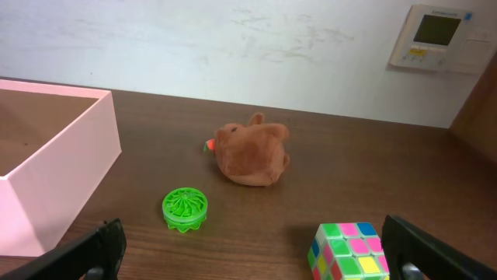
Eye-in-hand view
From the camera's view, which side of the green ridged wheel @ (185, 201) should I push, right or left, to slide it away from the colour cube @ (345, 257)? right
Moving straight at a fixed speed, which of the brown plush @ (252, 159) or the colour cube @ (345, 257) would take the camera fewer seconds to touch? the colour cube
If a perception system reported the green ridged wheel @ (185, 201)'s side relative to the gripper in the camera view with left and right swapped by a bug, which side would it report, left or right? right
Suppose the brown plush @ (252, 159) gets carried past the colour cube @ (345, 257) to its far side. Would it go left or right across the image? right
